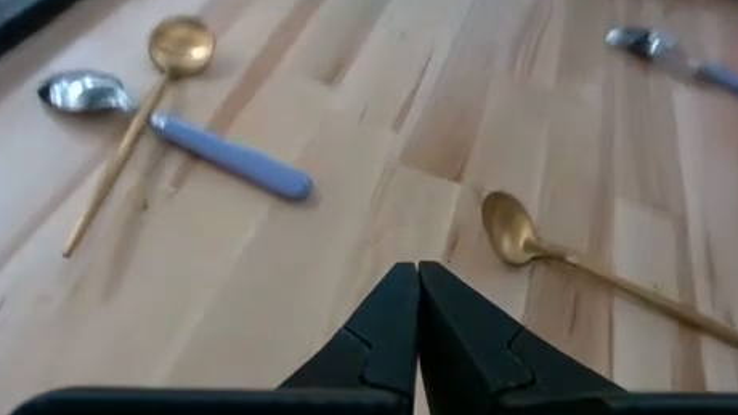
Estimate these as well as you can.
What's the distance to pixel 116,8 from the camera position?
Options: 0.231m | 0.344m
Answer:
0.344m
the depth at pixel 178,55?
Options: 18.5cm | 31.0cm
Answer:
31.0cm
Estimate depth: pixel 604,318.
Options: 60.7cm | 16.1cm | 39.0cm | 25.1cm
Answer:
25.1cm
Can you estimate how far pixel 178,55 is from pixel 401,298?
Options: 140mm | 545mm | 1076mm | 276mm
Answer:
276mm
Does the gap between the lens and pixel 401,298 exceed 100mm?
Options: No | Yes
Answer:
No
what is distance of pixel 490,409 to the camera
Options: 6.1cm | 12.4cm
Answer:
6.1cm
